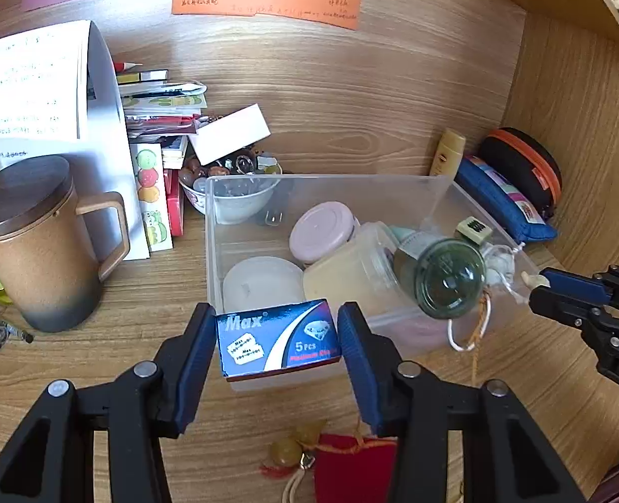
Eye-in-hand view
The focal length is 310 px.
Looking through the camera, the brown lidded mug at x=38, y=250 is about 135mm away.
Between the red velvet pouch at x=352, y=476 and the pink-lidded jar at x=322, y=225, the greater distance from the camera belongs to the pink-lidded jar.
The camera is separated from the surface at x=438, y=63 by 345mm.
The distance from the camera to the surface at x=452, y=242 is 138mm.
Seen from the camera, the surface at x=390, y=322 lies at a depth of 161mm.
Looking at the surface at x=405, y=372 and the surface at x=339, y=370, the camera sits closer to the surface at x=405, y=372.
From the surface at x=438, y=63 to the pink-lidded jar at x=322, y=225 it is 307mm.
